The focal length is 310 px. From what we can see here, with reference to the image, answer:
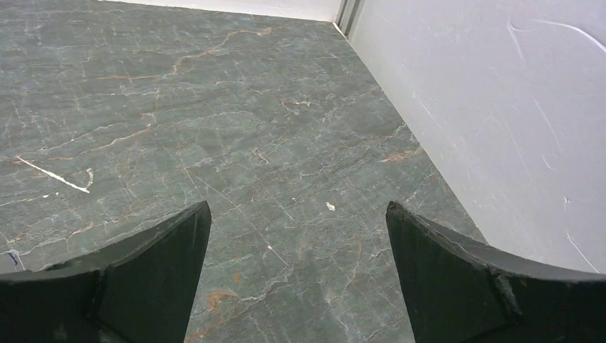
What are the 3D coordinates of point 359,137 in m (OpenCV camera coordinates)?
(0.068, -0.041, 0.359)

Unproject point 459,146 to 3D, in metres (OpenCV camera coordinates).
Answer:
(0.186, -0.031, 0.361)

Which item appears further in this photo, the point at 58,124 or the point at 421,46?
the point at 421,46

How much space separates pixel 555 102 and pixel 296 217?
0.25 m

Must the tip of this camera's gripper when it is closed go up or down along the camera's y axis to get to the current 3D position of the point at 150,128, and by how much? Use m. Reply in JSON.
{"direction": "up", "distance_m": 0.060}

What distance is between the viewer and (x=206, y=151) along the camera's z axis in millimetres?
294

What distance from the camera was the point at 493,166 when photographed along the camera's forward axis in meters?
0.33

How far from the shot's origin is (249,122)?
0.33 m

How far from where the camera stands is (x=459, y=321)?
80 mm

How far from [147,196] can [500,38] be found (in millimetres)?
362

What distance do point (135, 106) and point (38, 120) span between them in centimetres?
7.9

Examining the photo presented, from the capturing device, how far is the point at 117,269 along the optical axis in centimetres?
7.3

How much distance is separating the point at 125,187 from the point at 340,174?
0.19m

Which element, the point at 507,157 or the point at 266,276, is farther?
the point at 507,157

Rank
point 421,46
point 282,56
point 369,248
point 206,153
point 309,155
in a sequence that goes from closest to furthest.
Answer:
point 369,248, point 206,153, point 309,155, point 421,46, point 282,56

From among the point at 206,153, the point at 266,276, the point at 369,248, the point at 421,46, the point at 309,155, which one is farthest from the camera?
the point at 421,46

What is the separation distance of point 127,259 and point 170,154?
0.724ft

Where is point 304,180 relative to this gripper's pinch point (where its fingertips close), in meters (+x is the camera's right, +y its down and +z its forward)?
(0.005, -0.009, 0.149)

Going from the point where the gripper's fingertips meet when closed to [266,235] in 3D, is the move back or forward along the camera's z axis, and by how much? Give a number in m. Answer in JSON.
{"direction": "forward", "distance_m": 0.102}

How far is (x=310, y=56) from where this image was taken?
1.485 feet

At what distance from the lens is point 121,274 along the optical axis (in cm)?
7.5

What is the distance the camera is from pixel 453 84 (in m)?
0.36

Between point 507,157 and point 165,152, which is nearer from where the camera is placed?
point 165,152

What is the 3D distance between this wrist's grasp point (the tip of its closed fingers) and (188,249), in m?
0.05

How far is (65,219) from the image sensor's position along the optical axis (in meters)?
0.22

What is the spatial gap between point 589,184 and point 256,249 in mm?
277

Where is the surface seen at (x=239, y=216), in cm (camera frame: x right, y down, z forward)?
(-5.2, 3.7, 25.7)
